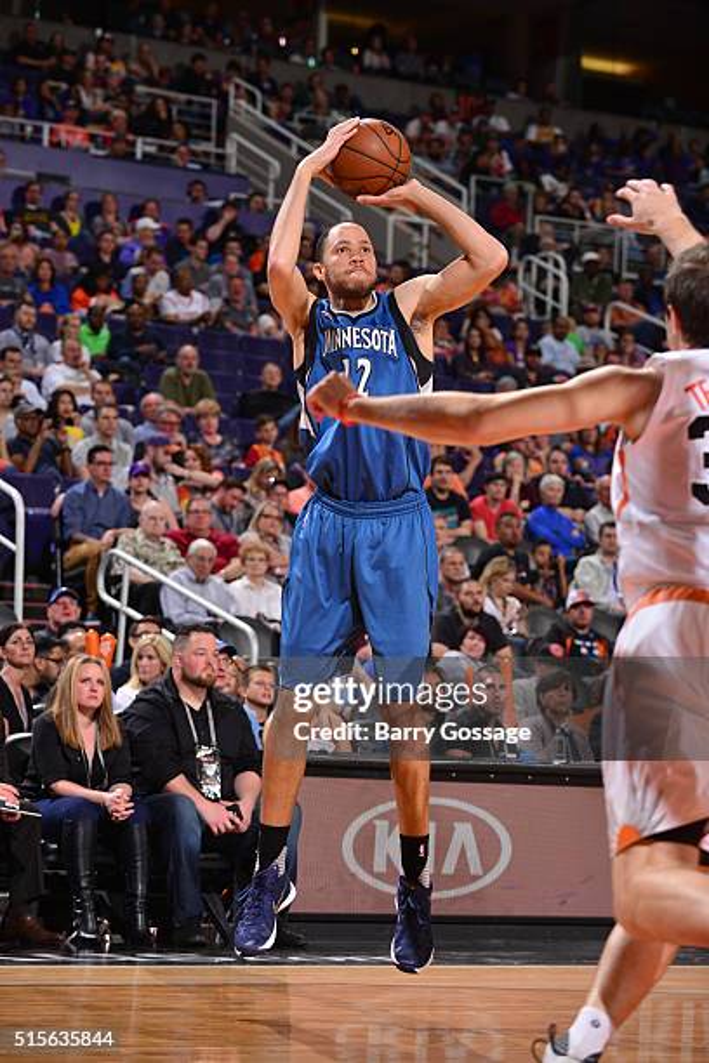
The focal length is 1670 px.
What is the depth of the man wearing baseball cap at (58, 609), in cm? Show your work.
Endpoints: (69, 587), (56, 637)
Real size ≈ 29.7 cm
Size in the image = √((69 − 56)² + (637 − 587)²) = 52 px
Depth = focal length × real size ÷ size in the image = 1670 × 29.7 ÷ 52 = 953.8 cm
